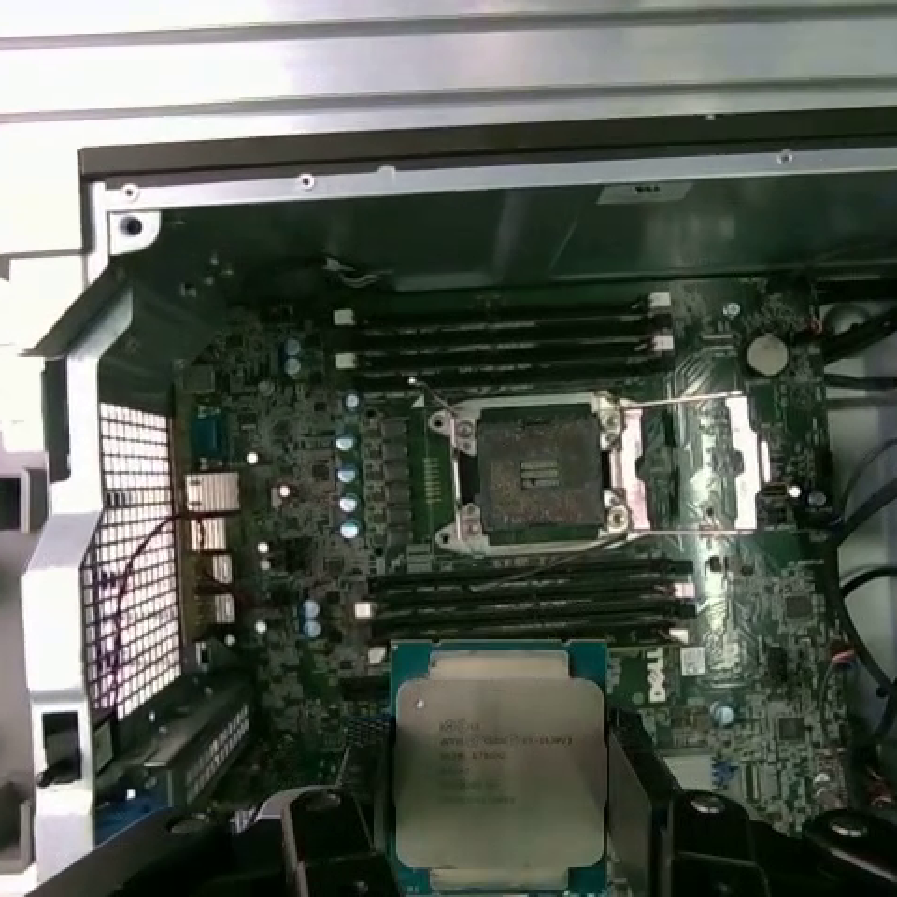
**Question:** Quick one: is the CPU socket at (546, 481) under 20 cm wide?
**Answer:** Yep

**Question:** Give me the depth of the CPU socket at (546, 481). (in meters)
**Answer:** 0.36 m

